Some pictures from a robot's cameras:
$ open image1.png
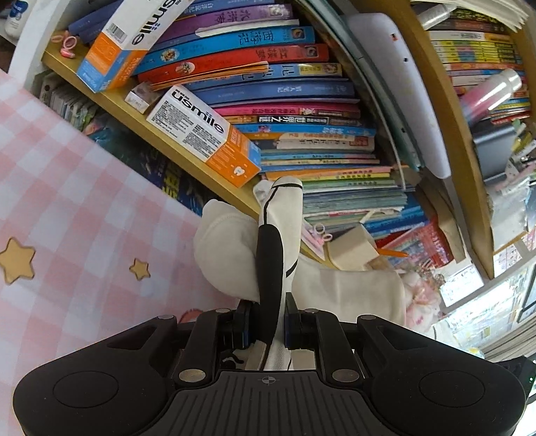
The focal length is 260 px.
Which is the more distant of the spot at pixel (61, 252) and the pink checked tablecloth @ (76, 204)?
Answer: pink checked tablecloth @ (76, 204)
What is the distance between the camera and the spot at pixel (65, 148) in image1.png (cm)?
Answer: 19.1
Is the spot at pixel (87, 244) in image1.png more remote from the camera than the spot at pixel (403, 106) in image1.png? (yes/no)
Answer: No.
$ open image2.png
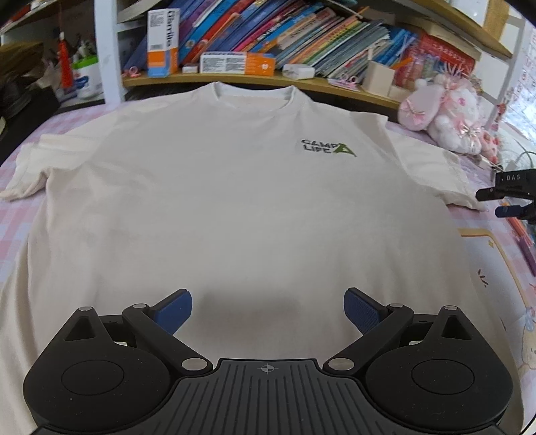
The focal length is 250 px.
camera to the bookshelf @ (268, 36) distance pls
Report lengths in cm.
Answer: 39.4
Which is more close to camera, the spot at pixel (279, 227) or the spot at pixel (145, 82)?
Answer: spot at pixel (279, 227)
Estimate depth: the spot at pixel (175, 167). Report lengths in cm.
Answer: 25.8
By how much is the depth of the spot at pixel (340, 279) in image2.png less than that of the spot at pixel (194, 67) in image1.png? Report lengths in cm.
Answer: 7.3
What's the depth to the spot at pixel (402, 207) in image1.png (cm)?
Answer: 41.7
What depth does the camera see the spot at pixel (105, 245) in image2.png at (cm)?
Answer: 18.1
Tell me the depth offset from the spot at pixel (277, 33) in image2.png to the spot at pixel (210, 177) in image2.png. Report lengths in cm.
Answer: -13.8
